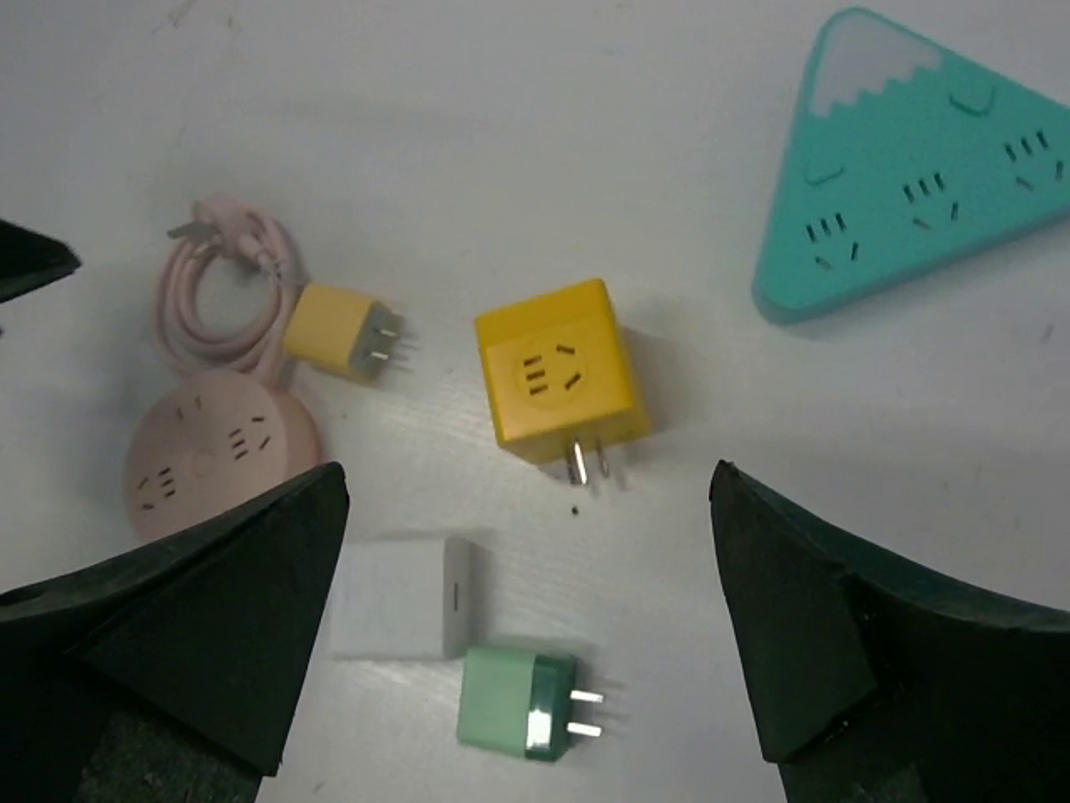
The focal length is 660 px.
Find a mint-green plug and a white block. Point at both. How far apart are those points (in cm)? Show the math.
Mint-green plug: pixel (524, 705), depth ≈ 26.8 cm
White block: pixel (398, 596), depth ≈ 29.0 cm
Difference across the image ≈ 6.8 cm
Depth difference = 29.0 − 26.8 = 2.2 cm
Distance = √(difference across the image² + depth difference²) = √(6.8² + 2.2²) = 7.1 cm
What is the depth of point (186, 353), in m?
0.392
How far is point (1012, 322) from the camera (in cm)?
28.0
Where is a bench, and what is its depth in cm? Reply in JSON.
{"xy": [502, 136], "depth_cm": 37.2}
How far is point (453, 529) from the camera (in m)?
0.322
